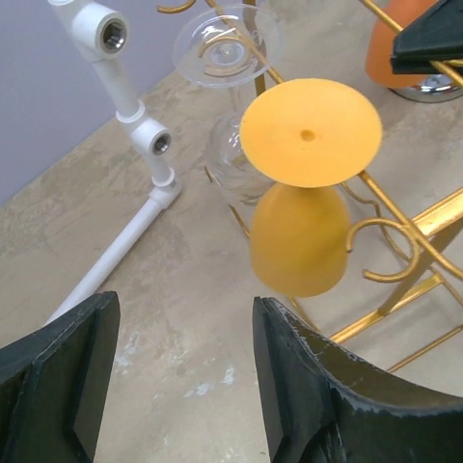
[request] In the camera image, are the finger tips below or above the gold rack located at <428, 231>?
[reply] below
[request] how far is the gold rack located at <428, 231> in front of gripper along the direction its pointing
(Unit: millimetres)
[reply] 51 mm
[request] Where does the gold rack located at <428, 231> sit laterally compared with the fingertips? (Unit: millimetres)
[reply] 114 mm right
